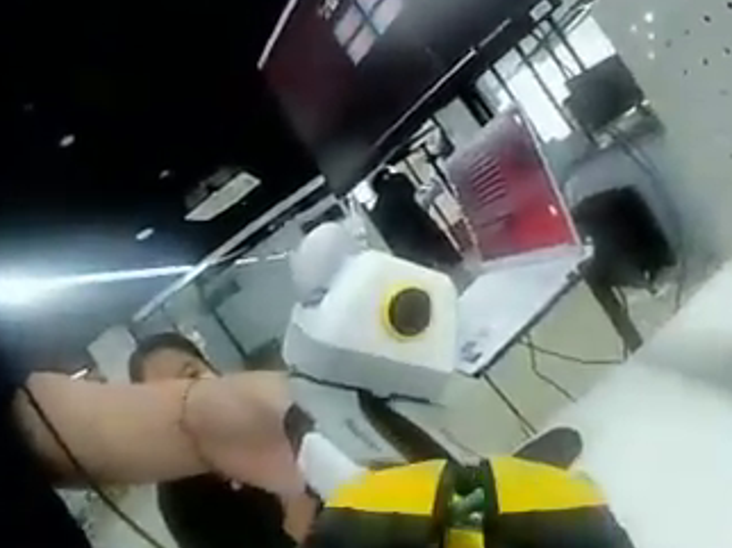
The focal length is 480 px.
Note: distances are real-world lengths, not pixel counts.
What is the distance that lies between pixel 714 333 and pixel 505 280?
418 millimetres

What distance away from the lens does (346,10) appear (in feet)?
2.310

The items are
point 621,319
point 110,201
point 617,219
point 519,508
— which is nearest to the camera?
point 519,508

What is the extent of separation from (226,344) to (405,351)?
612.6 centimetres

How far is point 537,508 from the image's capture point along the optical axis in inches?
3.07

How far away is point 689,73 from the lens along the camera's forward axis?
0.911 ft

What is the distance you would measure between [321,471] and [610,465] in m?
0.359

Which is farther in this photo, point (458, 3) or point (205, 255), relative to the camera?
point (205, 255)

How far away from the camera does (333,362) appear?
21.6cm

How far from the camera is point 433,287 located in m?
0.218

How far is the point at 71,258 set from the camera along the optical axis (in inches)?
193.20

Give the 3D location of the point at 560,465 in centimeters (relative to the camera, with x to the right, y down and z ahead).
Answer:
(19.4, 20.5, 44.7)

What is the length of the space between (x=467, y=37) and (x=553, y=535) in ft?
2.071

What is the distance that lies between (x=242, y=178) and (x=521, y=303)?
5.458 m

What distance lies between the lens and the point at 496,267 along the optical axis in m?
0.920

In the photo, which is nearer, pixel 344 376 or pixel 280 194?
pixel 344 376

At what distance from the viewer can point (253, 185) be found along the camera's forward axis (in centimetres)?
570.5

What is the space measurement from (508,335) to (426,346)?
0.429 m

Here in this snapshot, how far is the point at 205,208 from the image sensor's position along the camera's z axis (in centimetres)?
567.1

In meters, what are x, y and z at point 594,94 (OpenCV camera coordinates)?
(1.328, -1.066, 2.467)

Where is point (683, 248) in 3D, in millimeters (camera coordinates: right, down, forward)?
(1610, -105, 2074)

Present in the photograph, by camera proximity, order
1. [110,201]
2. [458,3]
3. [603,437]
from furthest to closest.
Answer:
[110,201]
[458,3]
[603,437]

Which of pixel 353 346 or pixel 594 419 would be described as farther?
pixel 594 419
